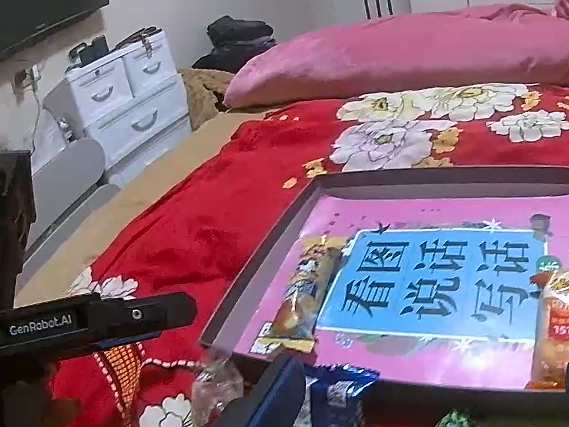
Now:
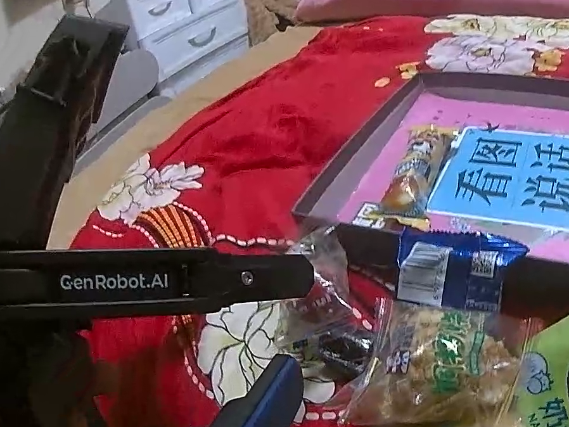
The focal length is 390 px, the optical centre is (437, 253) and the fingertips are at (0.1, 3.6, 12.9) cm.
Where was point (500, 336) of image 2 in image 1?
out of view
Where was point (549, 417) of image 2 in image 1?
out of view
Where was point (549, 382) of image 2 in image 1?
out of view
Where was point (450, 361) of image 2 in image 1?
out of view
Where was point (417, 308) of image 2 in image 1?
out of view
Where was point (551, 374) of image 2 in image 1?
out of view
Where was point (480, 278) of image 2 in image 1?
[336, 407]
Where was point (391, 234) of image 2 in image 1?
[272, 364]
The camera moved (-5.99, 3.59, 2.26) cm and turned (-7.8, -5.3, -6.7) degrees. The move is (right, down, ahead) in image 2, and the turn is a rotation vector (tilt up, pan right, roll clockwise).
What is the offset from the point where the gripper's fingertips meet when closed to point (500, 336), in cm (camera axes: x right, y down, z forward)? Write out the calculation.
Same point in image 1: out of view, so can't triangulate
Estimated depth: about 15.5 cm
Right of the camera = (x - centre x) * depth / focal length = (500 - 437) * 15.5 / 390 = 2.5 cm
Down from the camera = (y - centre y) * depth / focal length = (336 - 253) * 15.5 / 390 = 3.3 cm
From the fingertips = (right, down, depth) - fingertips = (2.5, 3.3, 15.5) - (0.1, 3.6, 12.9) = (2.4, -0.3, 2.6) cm
Between the fingers? no
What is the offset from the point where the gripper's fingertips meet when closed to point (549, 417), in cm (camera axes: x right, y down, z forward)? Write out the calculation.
Same point in image 1: out of view, so can't triangulate
Estimated depth: about 14.9 cm
Right of the camera: about 4.7 cm
Down from the camera: about 6.9 cm
From the fingertips = (right, down, depth) - fingertips = (4.7, 6.9, 14.9) - (0.1, 3.6, 12.9) = (4.6, 3.3, 2.0) cm
Between the fingers? no
